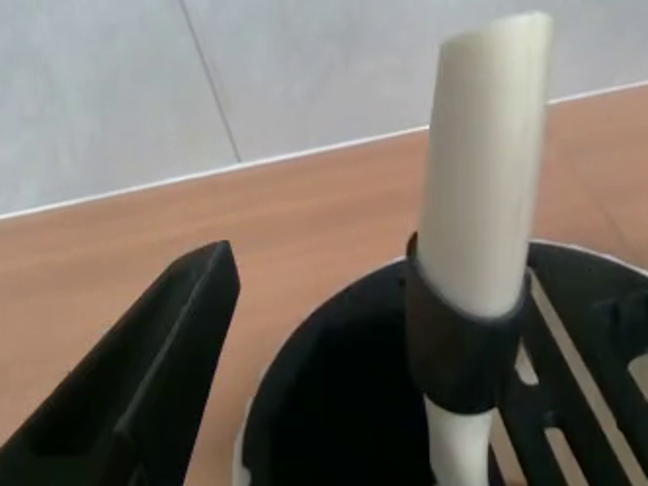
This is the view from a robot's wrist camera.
Of the two, the point at 47,243 and the point at 578,223, which is closest to the camera? Answer in a sentence.
Answer: The point at 578,223 is closer to the camera.
Which would the camera see as farther away: the point at 578,192 or the point at 114,47? Answer in a sentence.
Answer: The point at 114,47, it's more distant.
What distance separates the point at 248,24 from the camera, in inches? Answer in a sentence.
Answer: It's about 23.3 inches away.
Estimate the distance that separates the point at 578,192 and the point at 248,24. Answer in inches. Tell me briefly.
Answer: Roughly 13.0 inches in a straight line.
Which would the camera see as farther away: the point at 12,385 or the point at 621,120? Answer in a sentence.
Answer: My answer is the point at 621,120.
